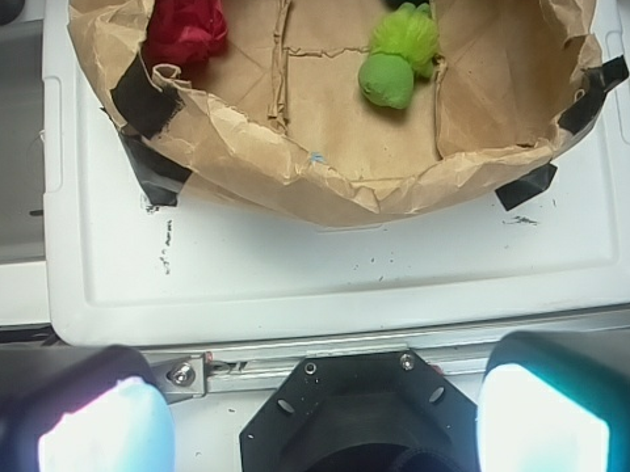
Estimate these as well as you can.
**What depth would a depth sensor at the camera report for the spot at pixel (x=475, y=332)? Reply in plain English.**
Depth: 284 mm.

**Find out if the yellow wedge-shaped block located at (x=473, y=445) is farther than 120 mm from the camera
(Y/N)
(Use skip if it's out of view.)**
skip

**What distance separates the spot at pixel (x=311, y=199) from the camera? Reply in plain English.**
Looks like 173 mm.

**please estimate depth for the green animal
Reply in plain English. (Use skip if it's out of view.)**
Its depth is about 265 mm.

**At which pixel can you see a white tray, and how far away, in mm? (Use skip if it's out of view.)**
(x=341, y=268), 289 mm

